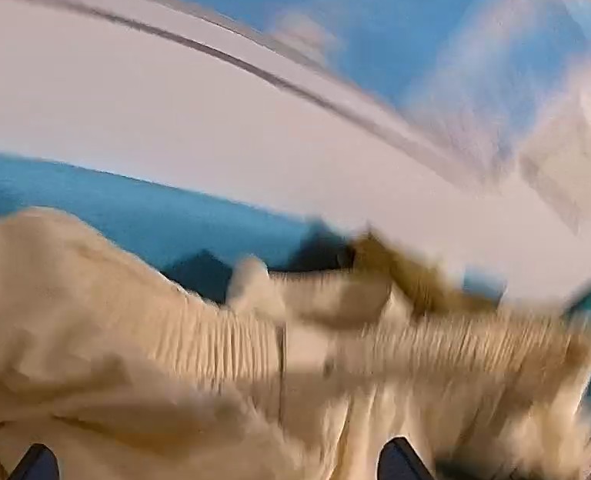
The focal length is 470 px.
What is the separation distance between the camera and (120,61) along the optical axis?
0.202 m

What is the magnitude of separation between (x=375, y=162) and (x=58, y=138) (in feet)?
0.680

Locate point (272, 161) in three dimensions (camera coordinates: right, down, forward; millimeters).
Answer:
(-13, -49, 294)

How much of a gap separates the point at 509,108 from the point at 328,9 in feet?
0.578

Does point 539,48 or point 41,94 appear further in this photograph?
point 539,48

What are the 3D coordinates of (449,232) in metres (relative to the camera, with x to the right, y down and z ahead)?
(0.150, -0.011, 0.443)

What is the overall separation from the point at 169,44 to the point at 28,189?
0.106 metres

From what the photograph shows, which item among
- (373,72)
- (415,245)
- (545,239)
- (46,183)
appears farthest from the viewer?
(545,239)

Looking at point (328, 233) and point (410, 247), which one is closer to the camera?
point (328, 233)

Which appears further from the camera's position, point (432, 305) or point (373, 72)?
point (432, 305)

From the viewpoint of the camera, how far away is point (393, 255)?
33.1cm

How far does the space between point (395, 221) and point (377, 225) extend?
0.018 metres

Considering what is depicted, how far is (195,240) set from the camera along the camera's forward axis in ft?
0.981

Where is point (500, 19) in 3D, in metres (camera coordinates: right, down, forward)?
(0.130, -0.140, 0.252)

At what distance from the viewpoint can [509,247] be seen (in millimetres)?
522

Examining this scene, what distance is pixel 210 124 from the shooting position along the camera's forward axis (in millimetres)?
253

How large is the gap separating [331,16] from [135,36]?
9.7 centimetres

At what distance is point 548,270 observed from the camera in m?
0.635

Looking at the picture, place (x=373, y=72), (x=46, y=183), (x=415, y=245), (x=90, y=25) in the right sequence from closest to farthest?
(x=90, y=25), (x=46, y=183), (x=373, y=72), (x=415, y=245)

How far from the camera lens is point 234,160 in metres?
0.282

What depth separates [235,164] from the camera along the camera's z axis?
28.4cm

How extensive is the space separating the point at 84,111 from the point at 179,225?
0.098 m

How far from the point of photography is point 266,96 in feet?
0.826
